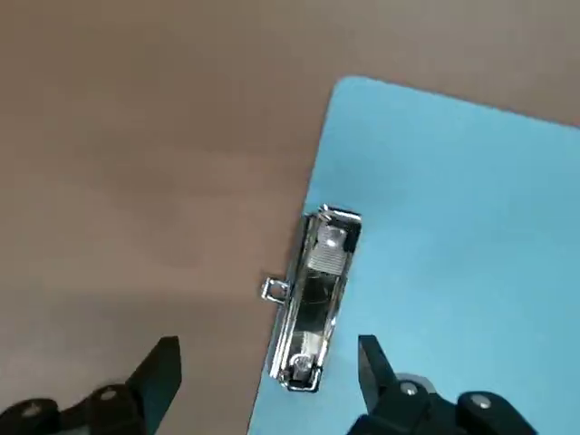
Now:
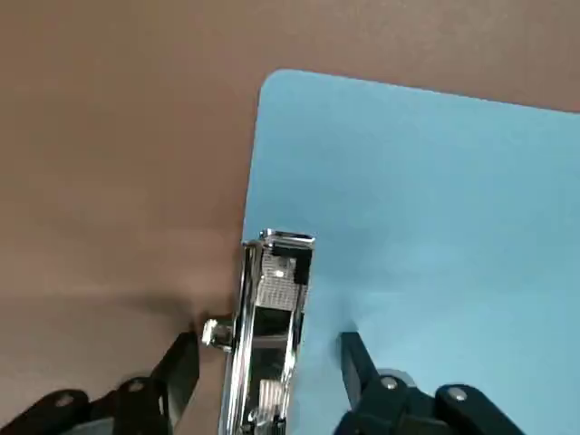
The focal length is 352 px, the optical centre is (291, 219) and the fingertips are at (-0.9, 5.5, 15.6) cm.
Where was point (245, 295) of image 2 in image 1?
[300, 258]
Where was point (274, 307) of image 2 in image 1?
[323, 270]
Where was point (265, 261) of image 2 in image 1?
[321, 230]
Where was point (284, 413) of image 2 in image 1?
[321, 362]
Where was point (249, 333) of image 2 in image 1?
[300, 290]
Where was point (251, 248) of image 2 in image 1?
[311, 218]
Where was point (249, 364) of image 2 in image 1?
[296, 317]
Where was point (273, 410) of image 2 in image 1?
[311, 359]
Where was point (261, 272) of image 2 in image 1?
[316, 238]
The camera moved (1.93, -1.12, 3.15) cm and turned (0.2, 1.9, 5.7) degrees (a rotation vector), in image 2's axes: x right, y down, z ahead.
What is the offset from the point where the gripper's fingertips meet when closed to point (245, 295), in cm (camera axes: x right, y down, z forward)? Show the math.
Same point in image 1: (300, 258)
Lens distortion: small
With the camera's turn undone = (300, 258) rotated by (-0.2, -1.9, -5.7) degrees = (292, 259)
Disparity in x = 292 - 245 = 47 px
Pixels from centre = 292 - 291 = 1 px
Depth = (focal length · move right - pixels from centre · move ahead) / disparity = (352 · 1.93 - 1 · 3.15) / 47 = (679.36 - 3.15) / 47 = 676.21 / 47 = 14.4 cm
Right of the camera = (x - centre x) · depth / focal length = (245 - 291) · 14.4 / 352 = -1.9 cm
Down from the camera = (y - centre y) · depth / focal length = (295 - 219) · 14.4 / 352 = 3.1 cm
From the fingertips = (right, down, depth) - fingertips = (-1.9, 3.1, 14.4) - (-0.9, 5.5, 15.6) = (-1.0, -2.4, -1.2) cm
Is that point where the fingertips would close? no
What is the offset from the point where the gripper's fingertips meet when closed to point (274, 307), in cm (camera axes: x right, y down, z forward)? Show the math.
Same point in image 1: (323, 270)
Lens distortion: small
With the camera's turn undone = (323, 270) rotated by (-0.2, -1.9, -5.7) degrees = (316, 268)
Disparity in x = 316 - 274 = 42 px
Pixels from centre = 316 - 291 = 25 px
Depth = (focal length · move right - pixels from centre · move ahead) / disparity = (352 · 1.93 - 25 · 3.15) / 42 = (679.36 - 78.75) / 42 = 600.61 / 42 = 14.3 cm
Right of the camera = (x - centre x) · depth / focal length = (274 - 291) · 14.3 / 352 = -0.7 cm
Down from the camera = (y - centre y) · depth / focal length = (307 - 219) · 14.3 / 352 = 3.6 cm
From the fingertips = (right, down, depth) - fingertips = (-0.7, 3.6, 14.3) - (-0.9, 5.5, 15.6) = (0.2, -1.9, -1.3) cm
Is that point where the fingertips would close? no
